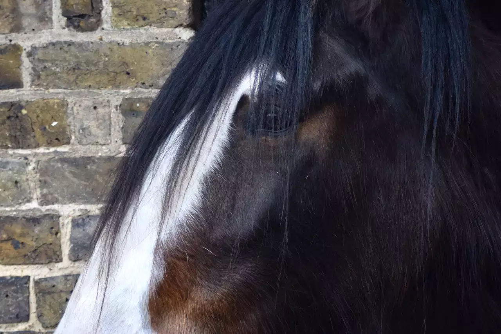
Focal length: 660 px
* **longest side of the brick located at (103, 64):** 8 inches
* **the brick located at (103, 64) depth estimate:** 34 inches
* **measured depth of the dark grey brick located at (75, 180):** 35 inches
